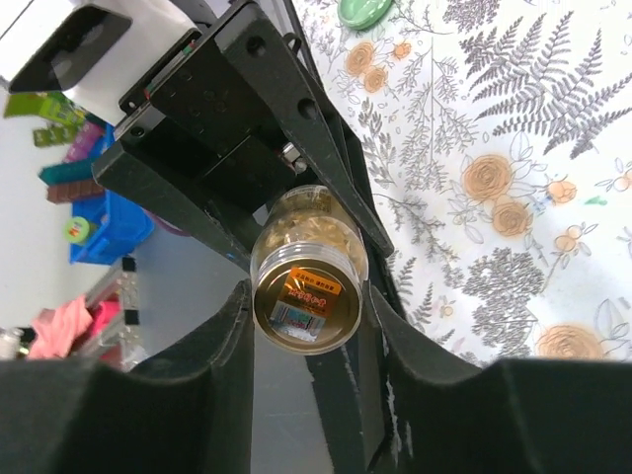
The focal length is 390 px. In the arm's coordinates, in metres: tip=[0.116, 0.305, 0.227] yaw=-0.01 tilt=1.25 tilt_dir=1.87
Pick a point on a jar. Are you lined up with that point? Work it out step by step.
Jar: at (310, 262)
Spot straight below the gripper: (312, 291)
Offset right in the image ≈ 0.013 m
Offset up in the image ≈ 0.007 m
Image right, in the arm's axes = (cos(yaw), sin(yaw)) = (cos(-0.01), sin(-0.01)) = (1.000, -0.010)
Image up, in the arm's axes = (-sin(yaw), cos(yaw)) = (0.010, 1.000)
Move = offset right × image right + offset up × image up = 0.013 × (1.000, -0.010) + 0.007 × (0.010, 1.000) = (0.013, 0.007) m
New position = tip + move = (0.116, 0.305) + (0.013, 0.007) = (0.129, 0.312) m
Distance to move = √(0.013² + 0.007²) = 0.015 m
Lined up (within 0.02 m)? 0.015 < 0.02, so yes
